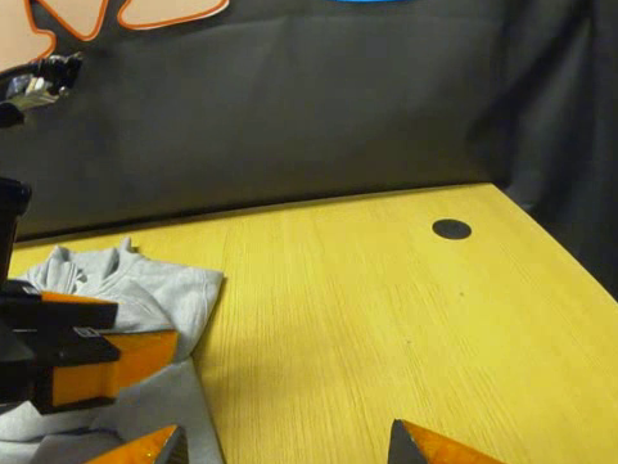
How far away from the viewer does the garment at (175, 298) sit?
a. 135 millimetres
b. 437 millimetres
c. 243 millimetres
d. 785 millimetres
b
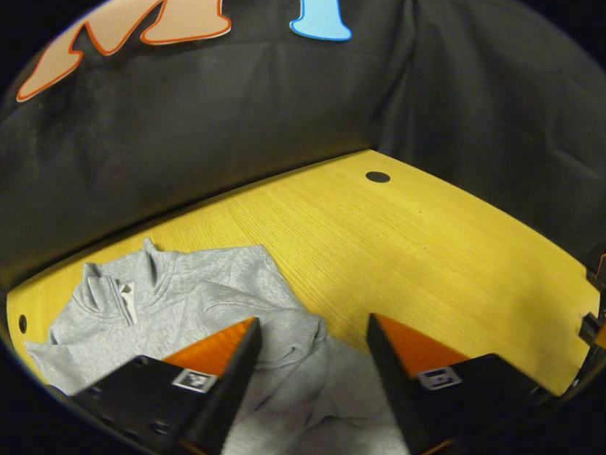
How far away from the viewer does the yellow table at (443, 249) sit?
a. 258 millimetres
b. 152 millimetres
a
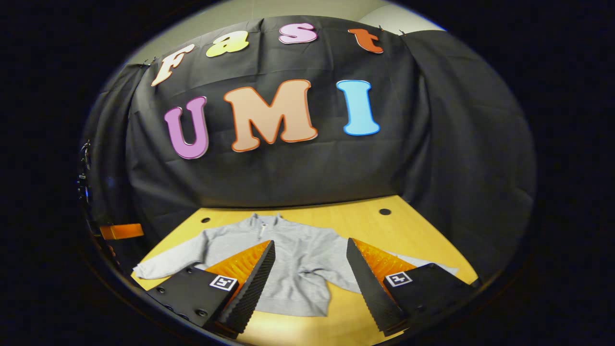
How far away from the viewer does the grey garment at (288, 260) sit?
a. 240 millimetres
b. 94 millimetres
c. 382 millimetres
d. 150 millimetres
c
